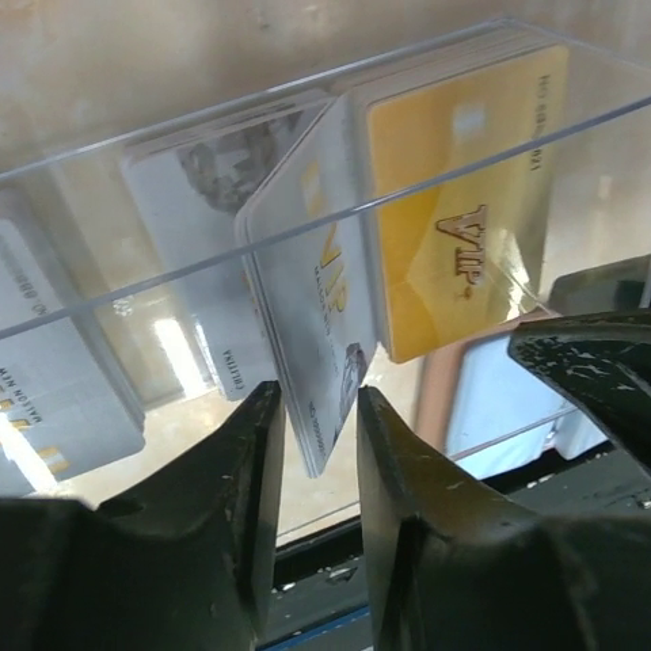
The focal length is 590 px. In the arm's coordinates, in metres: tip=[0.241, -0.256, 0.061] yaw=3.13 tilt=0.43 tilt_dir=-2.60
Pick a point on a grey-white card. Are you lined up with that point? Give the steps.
Grey-white card: pixel (308, 307)
Going straight down, the gripper lands at: (316, 401)
Error right in the picture ~ 0.000 m
Error up in the picture ~ 0.026 m
Picture right, in the arm's axes = (cos(yaw), sin(yaw)) = (cos(3.13), sin(3.13)) = (-1.000, 0.012)
Picture up, in the arm's axes = (-sin(yaw), cos(yaw)) = (-0.012, -1.000)
Move = error right * picture right + error up * picture up = 0.000 * (-1.000, 0.012) + 0.026 * (-0.012, -1.000) = (0.000, -0.026) m
Goal = tip + move = (0.241, -0.256) + (0.000, -0.026) = (0.241, -0.282) m
Length of the move = sqrt(0.000**2 + (-0.026)**2) = 0.026 m
Lined up (within 0.02 m)? 0.026 >= 0.02, so no
